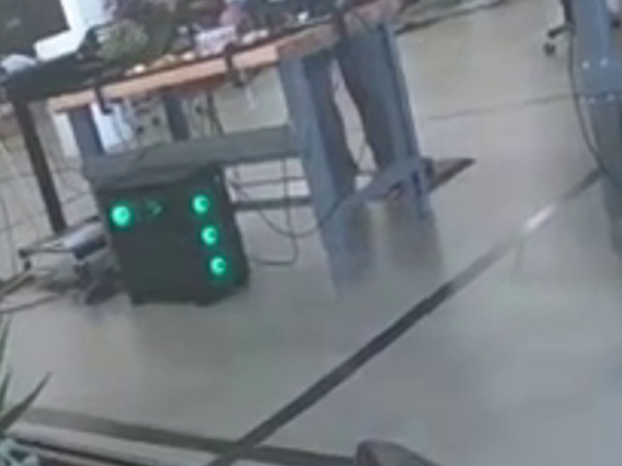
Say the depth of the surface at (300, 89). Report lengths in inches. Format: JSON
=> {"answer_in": 148.3}
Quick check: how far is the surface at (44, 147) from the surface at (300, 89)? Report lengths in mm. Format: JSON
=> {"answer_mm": 1326}
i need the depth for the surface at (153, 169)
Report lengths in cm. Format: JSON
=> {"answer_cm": 383.4}
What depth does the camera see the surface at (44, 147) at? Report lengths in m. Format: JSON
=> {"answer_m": 4.412}
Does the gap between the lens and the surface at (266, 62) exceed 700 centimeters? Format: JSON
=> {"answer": false}
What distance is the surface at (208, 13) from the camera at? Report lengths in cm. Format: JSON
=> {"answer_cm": 374.8}
